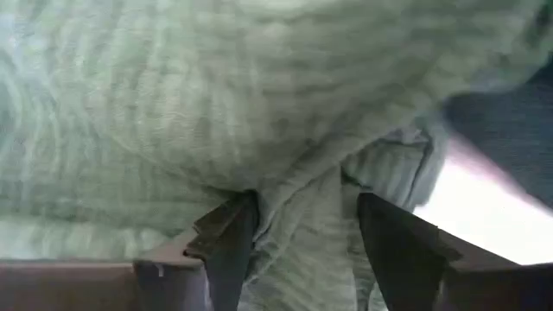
[INFO] sideways and up-down TCP shift to the bunched ridge at <290, 182>: left: 5 mm / up: 9 mm
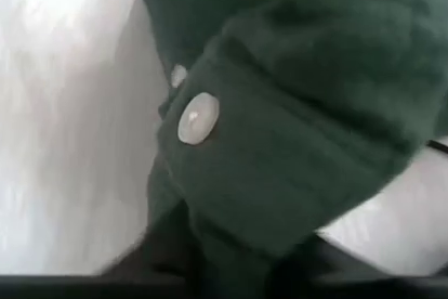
[INFO] sideways and up-down TCP shift to the white button at <198, 120>: left: 8 mm / up: 32 mm
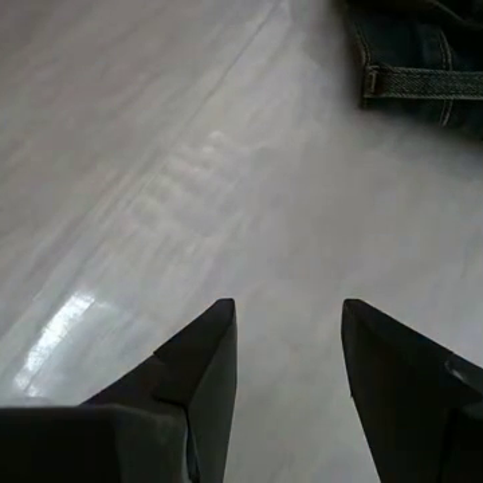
[INFO] sideways and up-down TCP shift to the stitched waistband at <439, 85>: right: 72 mm / up: 57 mm
